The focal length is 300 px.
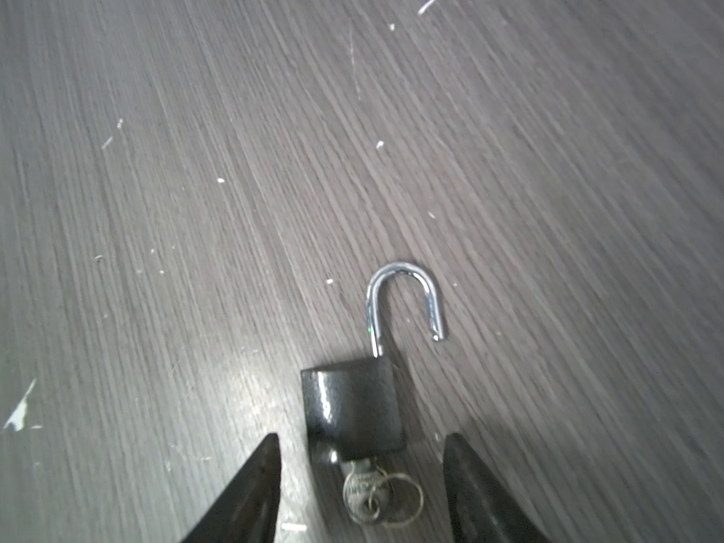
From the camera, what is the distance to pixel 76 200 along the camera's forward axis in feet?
0.494

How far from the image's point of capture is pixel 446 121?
0.127m

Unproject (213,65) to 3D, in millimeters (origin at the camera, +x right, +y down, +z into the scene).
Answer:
(-74, -96, 154)

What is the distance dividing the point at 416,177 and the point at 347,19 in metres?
0.085

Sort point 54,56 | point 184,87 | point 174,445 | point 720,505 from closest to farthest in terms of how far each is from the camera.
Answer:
1. point 720,505
2. point 174,445
3. point 184,87
4. point 54,56

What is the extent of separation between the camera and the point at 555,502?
0.094 meters

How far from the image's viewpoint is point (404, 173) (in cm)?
12.6

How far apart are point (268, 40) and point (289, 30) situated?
1.2 cm

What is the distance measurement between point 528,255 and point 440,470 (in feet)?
0.251

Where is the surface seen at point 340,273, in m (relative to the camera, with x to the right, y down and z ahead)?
(-0.009, 0.001, 0.121)

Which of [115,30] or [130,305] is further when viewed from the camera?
[115,30]

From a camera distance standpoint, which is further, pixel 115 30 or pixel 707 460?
pixel 115 30

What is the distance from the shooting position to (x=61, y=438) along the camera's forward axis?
12.6 centimetres

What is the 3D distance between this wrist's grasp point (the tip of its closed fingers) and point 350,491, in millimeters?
19

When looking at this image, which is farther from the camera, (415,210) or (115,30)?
(115,30)

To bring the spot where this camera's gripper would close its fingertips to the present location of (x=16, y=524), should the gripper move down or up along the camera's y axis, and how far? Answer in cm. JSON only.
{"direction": "down", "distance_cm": 4.4}

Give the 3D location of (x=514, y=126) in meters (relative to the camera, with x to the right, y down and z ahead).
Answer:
(0.061, -0.055, 0.122)

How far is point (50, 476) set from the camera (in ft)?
0.406

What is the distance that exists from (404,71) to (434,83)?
0.049 ft

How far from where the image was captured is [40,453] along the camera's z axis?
4.98 inches

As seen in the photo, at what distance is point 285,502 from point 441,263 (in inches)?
3.85

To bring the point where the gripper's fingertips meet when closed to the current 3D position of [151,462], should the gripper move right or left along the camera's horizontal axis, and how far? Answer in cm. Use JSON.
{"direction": "left", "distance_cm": 8.1}

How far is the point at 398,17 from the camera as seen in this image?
0.142 meters

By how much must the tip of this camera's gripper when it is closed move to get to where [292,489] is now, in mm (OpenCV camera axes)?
(-24, 21, 14)

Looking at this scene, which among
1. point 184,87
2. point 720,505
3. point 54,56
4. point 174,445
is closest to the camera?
point 720,505

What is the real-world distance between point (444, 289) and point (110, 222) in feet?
0.507

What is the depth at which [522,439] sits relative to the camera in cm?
9.9
